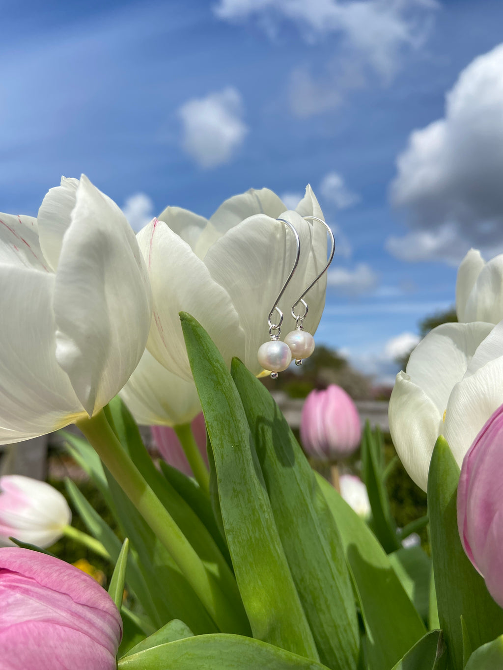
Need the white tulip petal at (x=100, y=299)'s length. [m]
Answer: 0.049
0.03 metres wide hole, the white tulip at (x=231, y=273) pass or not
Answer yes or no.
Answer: no
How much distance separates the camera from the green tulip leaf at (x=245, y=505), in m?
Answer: 0.175
